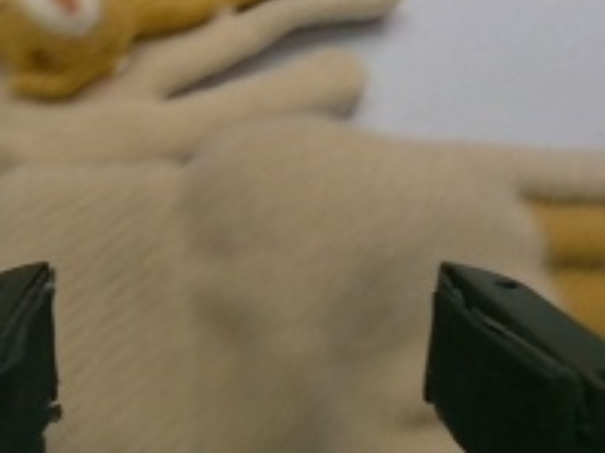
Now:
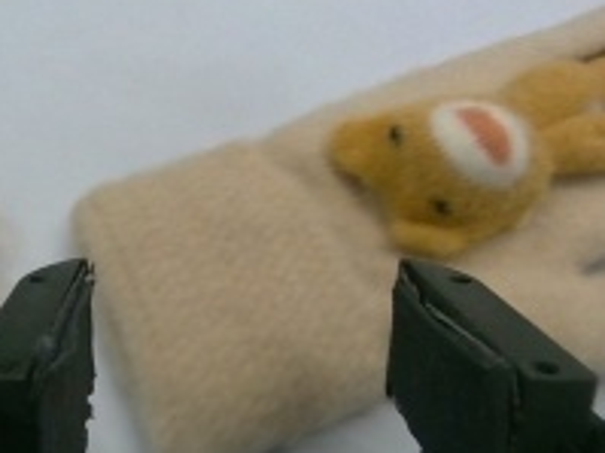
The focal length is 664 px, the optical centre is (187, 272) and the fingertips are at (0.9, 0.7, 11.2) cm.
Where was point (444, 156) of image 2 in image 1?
[28, 14]
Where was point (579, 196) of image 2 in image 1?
[162, 45]
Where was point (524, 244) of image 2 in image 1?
[120, 85]
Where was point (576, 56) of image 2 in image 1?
out of view
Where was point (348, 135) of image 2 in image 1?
out of view
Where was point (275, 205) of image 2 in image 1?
out of view
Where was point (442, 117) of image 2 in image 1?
out of view
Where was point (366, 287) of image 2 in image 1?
out of view
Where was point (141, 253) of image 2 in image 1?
out of view
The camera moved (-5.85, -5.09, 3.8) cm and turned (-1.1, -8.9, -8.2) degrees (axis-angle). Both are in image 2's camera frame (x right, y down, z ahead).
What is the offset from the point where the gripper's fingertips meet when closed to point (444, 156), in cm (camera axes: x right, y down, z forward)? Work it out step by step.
In image 1: (28, 14)
Lens distortion: small
Corrected for the turn = (28, 14) rotated by (1.1, 8.9, 8.2) degrees = (171, -8)
Shift in x = 171 - 444 = -273 px
Pixels from centre = 171 - 187 = -16 px
Depth = (focal length * move right - pixels from centre * move ahead) / shift = (664 * (-5.85) - (-16) * 3.8) / (-273) = (-3884.4 - (-60.8)) / (-273) = -3823.6 / (-273) = 14.0 cm
Right of the camera = (x - centre x) * depth / focal length = (444 - 187) * 14.0 / 664 = 5.4 cm
Down from the camera = (y - centre y) * depth / focal length = (156 - 272) * 14.0 / 664 = -2.4 cm
From the fingertips = (right, down, depth) - fingertips = (5.4, -2.4, 14.0) - (0.9, 0.7, 11.2) = (4.5, -3.1, 2.8) cm
Between the fingers? no
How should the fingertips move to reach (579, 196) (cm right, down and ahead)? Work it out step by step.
In image 1: (162, 45)
Lens distortion: small
Corrected for the turn = (162, 45) rotated by (1.1, 8.9, 8.2) degrees = (300, 34)
Shift in x = 300 - 579 = -279 px
Pixels from centre = 300 - 187 = 113 px
Depth = (focal length * move right - pixels from centre * move ahead) / shift = (664 * (-5.85) - 113 * 3.8) / (-279) = (-3884.4 - 429.4) / (-279) = -4313.8 / (-279) = 15.5 cm
Right of the camera = (x - centre x) * depth / focal length = (579 - 187) * 15.5 / 664 = 9.2 cm
Down from the camera = (y - centre y) * depth / focal length = (196 - 272) * 15.5 / 664 = -1.8 cm
From the fingertips = (right, down, depth) - fingertips = (9.2, -1.8, 15.5) - (0.9, 0.7, 11.2) = (8.3, -2.5, 4.3) cm
Between the fingers? no
